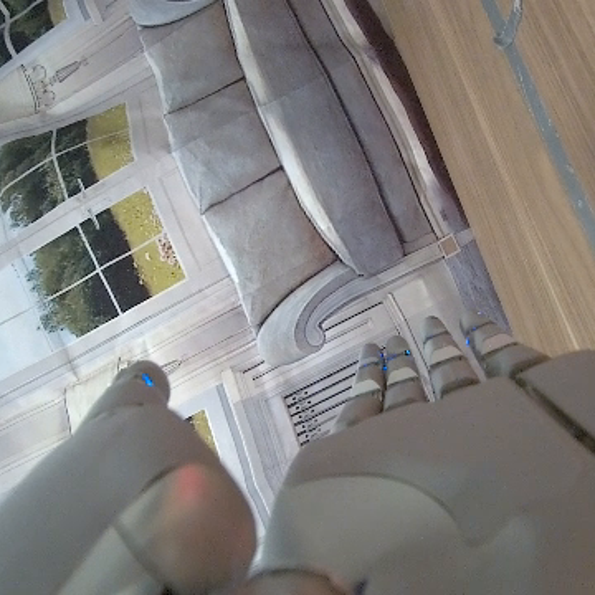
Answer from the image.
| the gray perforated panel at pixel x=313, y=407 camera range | 562mm. |
